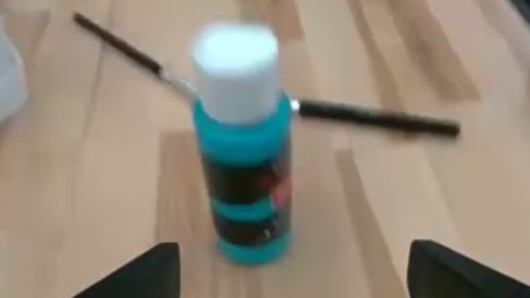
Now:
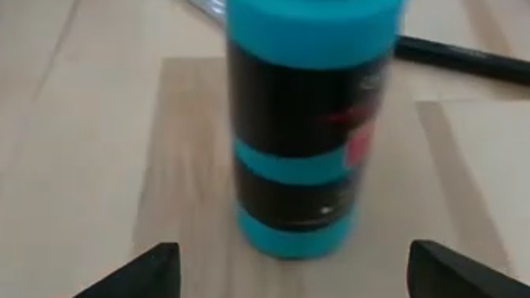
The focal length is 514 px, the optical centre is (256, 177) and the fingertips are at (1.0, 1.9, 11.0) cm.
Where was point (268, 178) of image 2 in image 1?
[230, 218]
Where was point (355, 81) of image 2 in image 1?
[269, 169]
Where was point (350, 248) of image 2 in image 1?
[290, 256]
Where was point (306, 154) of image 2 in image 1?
[250, 202]
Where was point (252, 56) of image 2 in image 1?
[211, 159]
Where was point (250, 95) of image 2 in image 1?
[215, 177]
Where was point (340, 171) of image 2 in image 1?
[271, 211]
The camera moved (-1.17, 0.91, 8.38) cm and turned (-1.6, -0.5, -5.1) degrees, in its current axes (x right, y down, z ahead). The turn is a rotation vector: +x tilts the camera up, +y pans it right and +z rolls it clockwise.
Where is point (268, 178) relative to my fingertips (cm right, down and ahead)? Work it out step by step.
Same point in image 1: (230, 218)
Lens distortion: small
Without the rotation = (230, 218) rotated by (1.6, 0.5, 5.1) degrees = (232, 201)
Shift in x = 232 − 268 = -36 px
Pixels from centre = 232 − 256 = -24 px
Depth = (focal length × move right − pixels from centre × move ahead) ÷ shift = (514 × (-1.17) − (-24) × 8.38) ÷ (-36) = (-601.38 − (-201.12)) ÷ (-36) = -400.26 ÷ (-36) = 11.1 cm
Right of the camera = (x − centre x) × depth ÷ focal length = (268 − 256) × 11.1 ÷ 514 = 0.3 cm
Down from the camera = (y − centre y) × depth ÷ focal length = (178 − 177) × 11.1 ÷ 514 = 0.0 cm
From the fingertips = (right, down, depth) − fingertips = (0.3, 0.0, 11.1) − (1.0, 1.9, 11.0) = (-0.7, -1.9, 0.1) cm
Would the fingertips close on that exact spot? maybe
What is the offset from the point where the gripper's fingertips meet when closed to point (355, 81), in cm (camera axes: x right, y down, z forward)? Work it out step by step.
Same point in image 1: (269, 169)
Lens distortion: small
Without the rotation = (269, 169) rotated by (1.6, 0.5, 5.1) degrees = (275, 156)
Shift in x = 275 − 355 = -80 px
Pixels from centre = 275 − 256 = 19 px
Depth = (focal length × move right − pixels from centre × move ahead) ÷ shift = (514 × (-1.17) − 19 × 8.38) ÷ (-80) = (-601.38 − 159.22) ÷ (-80) = -760.6 ÷ (-80) = 9.5 cm
Right of the camera = (x − centre x) × depth ÷ focal length = (355 − 256) × 9.5 ÷ 514 = 1.8 cm
Down from the camera = (y − centre y) × depth ÷ focal length = (81 − 177) × 9.5 ÷ 514 = -1.8 cm
From the fingertips = (right, down, depth) − fingertips = (1.8, -1.8, 9.5) − (1.0, 1.9, 11.0) = (0.8, -3.7, -1.5) cm
Would the fingertips close on that exact spot? no
